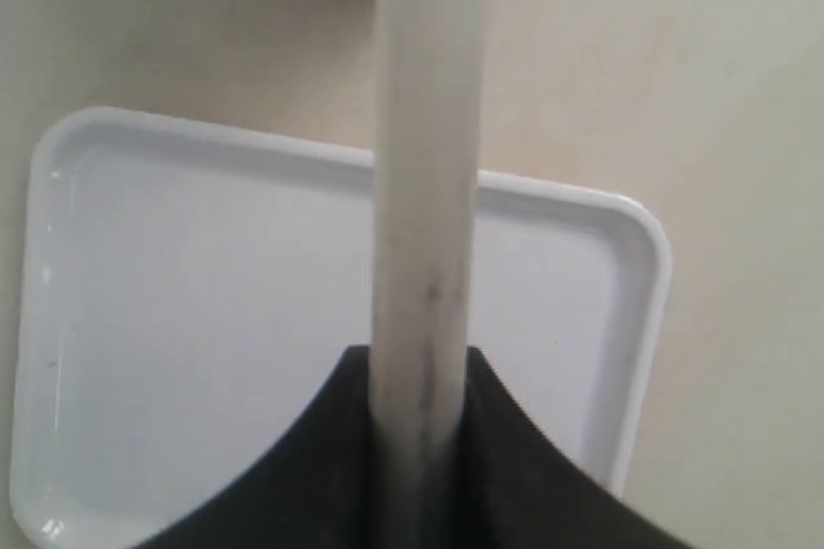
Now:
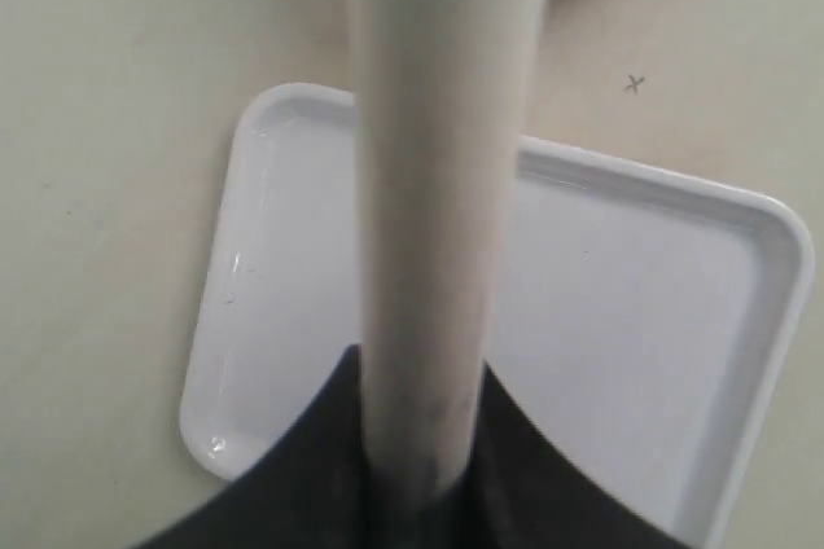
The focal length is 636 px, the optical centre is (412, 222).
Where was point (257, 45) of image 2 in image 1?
[44, 72]
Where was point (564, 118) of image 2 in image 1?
hidden
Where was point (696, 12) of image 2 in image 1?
[528, 6]
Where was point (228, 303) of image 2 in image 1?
[48, 367]
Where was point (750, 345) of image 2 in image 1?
[618, 348]
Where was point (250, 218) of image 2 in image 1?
[61, 268]
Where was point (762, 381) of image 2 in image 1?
[633, 384]
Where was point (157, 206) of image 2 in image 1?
out of view
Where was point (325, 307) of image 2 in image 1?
[163, 358]
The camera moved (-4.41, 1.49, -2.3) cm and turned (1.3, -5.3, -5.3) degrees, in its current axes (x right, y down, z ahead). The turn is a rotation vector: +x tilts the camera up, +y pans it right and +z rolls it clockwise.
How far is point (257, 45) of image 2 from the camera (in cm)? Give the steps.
In image 1: (44, 72)
Lens distortion: small
Corrected for the turn = (44, 72) rotated by (-1.3, 5.3, 5.3) degrees = (134, 65)
Shift in x = 134 - 257 = -123 px
Pixels from centre = 134 - 412 = -278 px
Depth = (focal length * move right - pixels from centre * move ahead) / shift = (636 * (-4.41) - (-278) * (-2.3)) / (-123) = (-2804.76 - 639.4) / (-123) = -3444.16 / (-123) = 28.0 cm
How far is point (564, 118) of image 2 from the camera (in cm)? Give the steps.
In image 1: hidden, so can't triangulate
Estimated depth: about 28.3 cm
